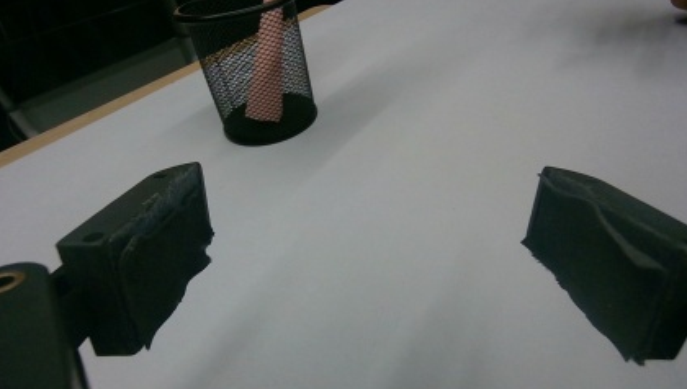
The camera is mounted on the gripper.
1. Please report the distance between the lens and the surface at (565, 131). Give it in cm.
24.7 cm
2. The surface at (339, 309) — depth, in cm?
16.2 cm
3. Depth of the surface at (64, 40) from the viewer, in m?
1.390 m
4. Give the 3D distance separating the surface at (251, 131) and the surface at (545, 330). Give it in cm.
23.3 cm
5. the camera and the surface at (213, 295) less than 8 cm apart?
no
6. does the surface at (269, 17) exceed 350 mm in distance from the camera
no
